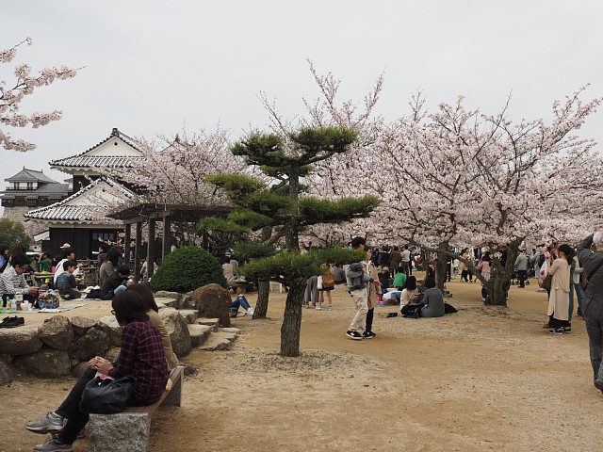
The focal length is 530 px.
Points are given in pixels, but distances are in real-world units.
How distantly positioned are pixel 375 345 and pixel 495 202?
510 cm

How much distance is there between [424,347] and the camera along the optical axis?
9.09 m

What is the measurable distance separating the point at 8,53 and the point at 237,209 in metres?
4.39

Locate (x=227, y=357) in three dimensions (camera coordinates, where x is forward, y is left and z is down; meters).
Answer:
(7.74, 1.08, 1.92)

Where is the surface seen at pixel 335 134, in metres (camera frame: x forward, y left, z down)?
(7.62, -0.49, -1.32)

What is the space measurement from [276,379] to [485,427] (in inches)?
102

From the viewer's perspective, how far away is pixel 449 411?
17.6 feet

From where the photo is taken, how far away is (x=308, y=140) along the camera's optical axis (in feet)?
25.3

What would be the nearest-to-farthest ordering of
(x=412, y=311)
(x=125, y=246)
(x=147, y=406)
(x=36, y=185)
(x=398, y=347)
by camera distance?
(x=147, y=406)
(x=398, y=347)
(x=412, y=311)
(x=125, y=246)
(x=36, y=185)

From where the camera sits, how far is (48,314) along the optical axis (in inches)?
336

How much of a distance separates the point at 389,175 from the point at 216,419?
430 inches

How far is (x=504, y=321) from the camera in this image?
12125 mm

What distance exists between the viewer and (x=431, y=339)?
32.6ft

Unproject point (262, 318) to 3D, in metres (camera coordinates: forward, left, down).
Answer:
(12.21, 0.90, 2.14)

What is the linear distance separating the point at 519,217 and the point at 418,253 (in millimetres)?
28419

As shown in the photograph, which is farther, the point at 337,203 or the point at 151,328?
the point at 337,203

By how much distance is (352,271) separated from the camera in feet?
29.7

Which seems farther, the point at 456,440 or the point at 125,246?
the point at 125,246

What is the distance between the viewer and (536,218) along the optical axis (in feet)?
39.2

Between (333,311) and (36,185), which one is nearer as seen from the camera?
(333,311)

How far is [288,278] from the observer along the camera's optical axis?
7125 millimetres

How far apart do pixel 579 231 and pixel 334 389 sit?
29.4ft

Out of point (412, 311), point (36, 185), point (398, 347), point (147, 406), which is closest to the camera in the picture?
point (147, 406)
